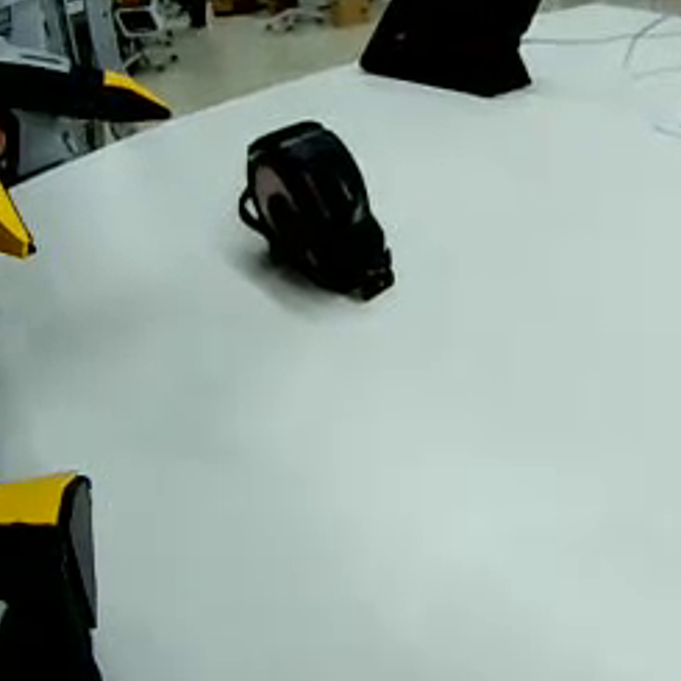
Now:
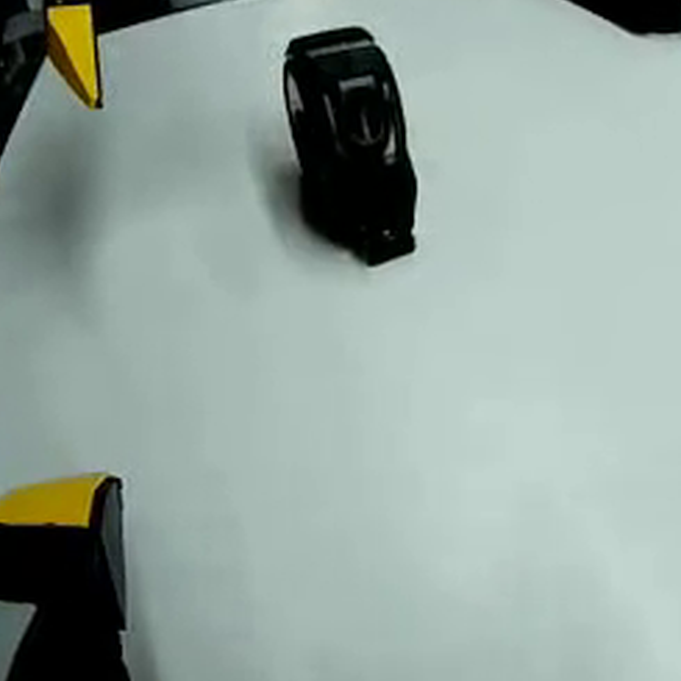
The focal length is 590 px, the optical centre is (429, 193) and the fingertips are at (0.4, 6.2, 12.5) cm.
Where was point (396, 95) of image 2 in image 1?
[354, 166]
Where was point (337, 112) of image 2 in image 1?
[318, 184]
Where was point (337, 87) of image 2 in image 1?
[312, 166]
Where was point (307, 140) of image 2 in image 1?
[285, 219]
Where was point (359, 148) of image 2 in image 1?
[341, 209]
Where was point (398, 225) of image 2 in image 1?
[378, 265]
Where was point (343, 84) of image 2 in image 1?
[317, 161]
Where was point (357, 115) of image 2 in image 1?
[335, 182]
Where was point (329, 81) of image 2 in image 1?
[304, 163]
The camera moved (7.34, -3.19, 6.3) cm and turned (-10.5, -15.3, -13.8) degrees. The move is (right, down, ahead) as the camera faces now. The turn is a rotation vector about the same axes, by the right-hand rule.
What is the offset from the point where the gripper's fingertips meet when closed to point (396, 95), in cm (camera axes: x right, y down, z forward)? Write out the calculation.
Match in image 1: (354, 166)
Lens distortion: small
Without the rotation = (354, 166) rotated by (10.5, 15.3, 13.8) degrees = (534, 57)
Parallax in x = 534 - 396 = 138 px
Pixels from centre = 534 - 429 = 105 px
Depth = (focal length * move right - pixels from centre * move ahead) / parallax = (590 * 7.34 - 105 * 6.3) / 138 = (4330.6 - 661.5) / 138 = 3669.1 / 138 = 26.6 cm
Right of the camera = (x - centre x) * depth / focal length = (396 - 429) * 26.6 / 590 = -1.5 cm
Down from the camera = (y - centre y) * depth / focal length = (95 - 193) * 26.6 / 590 = -4.4 cm
Offset = (right, down, depth) - fingertips = (-1.5, -4.4, 26.6) - (0.4, 6.2, 12.5) = (-1.9, -10.6, 14.1) cm
Would closing now pinch that exact spot? no
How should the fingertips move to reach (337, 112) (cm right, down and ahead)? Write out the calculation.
Match in image 1: (318, 184)
Lens distortion: small
Without the rotation = (318, 184) rotated by (10.5, 15.3, 13.8) degrees = (494, 68)
Parallax in x = 494 - 337 = 157 px
Pixels from centre = 494 - 429 = 65 px
Depth = (focal length * move right - pixels from centre * move ahead) / parallax = (590 * 7.34 - 65 * 6.3) / 157 = (4330.6 - 409.5) / 157 = 3921.1 / 157 = 25.0 cm
Right of the camera = (x - centre x) * depth / focal length = (337 - 429) * 25.0 / 590 = -3.9 cm
Down from the camera = (y - centre y) * depth / focal length = (112 - 193) * 25.0 / 590 = -3.4 cm
Offset = (right, down, depth) - fingertips = (-3.9, -3.4, 25.0) - (0.4, 6.2, 12.5) = (-4.3, -9.6, 12.5) cm
Would closing now pinch that exact spot? no
